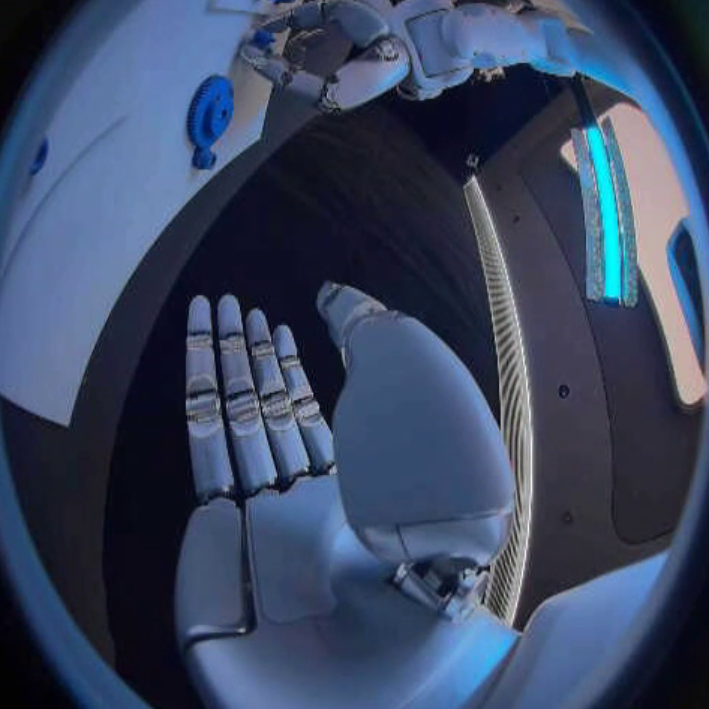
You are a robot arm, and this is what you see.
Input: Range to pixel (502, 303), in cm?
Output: 168.9 centimetres
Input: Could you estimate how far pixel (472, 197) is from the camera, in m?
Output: 2.154 metres
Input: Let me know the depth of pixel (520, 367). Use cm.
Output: 143.4 centimetres
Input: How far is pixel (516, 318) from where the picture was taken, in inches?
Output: 60.9 inches
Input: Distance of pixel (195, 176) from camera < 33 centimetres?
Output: yes
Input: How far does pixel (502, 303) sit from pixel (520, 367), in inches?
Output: 22.2 inches
